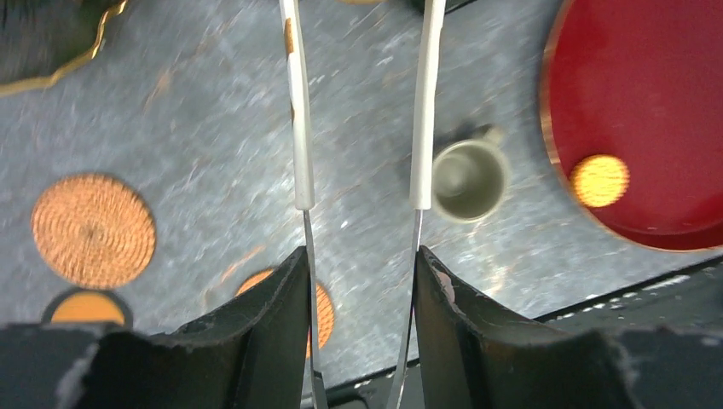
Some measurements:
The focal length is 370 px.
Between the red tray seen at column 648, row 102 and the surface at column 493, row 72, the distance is 14.9 centimetres.
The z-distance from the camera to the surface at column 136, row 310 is 35.5 centimetres.
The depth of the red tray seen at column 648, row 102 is 33.6 centimetres.
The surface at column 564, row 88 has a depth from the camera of 32.9 centimetres.
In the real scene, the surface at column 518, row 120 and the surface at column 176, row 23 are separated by 30.8 centimetres, point to point.
